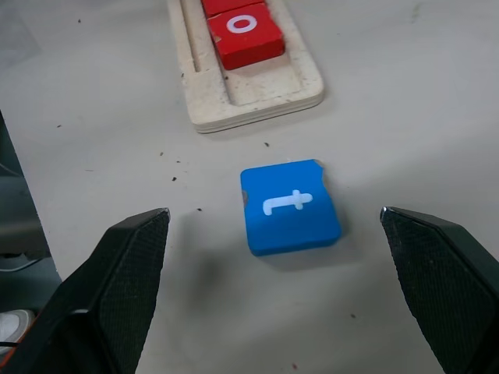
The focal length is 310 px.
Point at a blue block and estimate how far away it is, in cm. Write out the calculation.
Location: (290, 213)
Endpoints: (245, 214), (331, 200)
Size in the image = √((331 - 245)² + (214 - 200)²) = 87 px
Real size ≈ 3.2 cm
Distance from the camera = focal length · real size / size in the image = 310 · 3.2 / 87 = 11.4 cm
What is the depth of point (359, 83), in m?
0.15
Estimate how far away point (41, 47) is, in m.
0.18
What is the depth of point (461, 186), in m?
0.12
